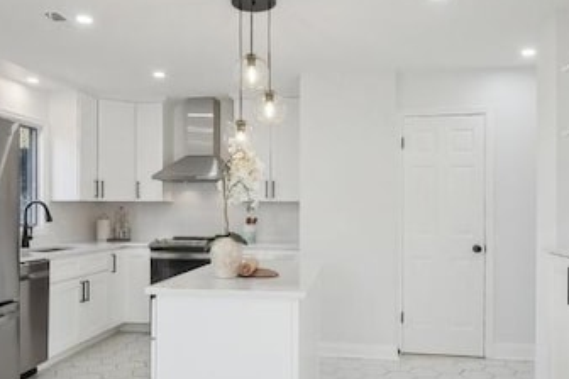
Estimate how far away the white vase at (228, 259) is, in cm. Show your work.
Edges: (226, 236), (226, 278)
Physical span ~ 20.7 cm
Apparent span = 278 - 236 = 42 px
Focal length ~ 490 px
Distance = focal length * physical span / apparent span = 490 * 20.7 / 42 = 241.5 cm
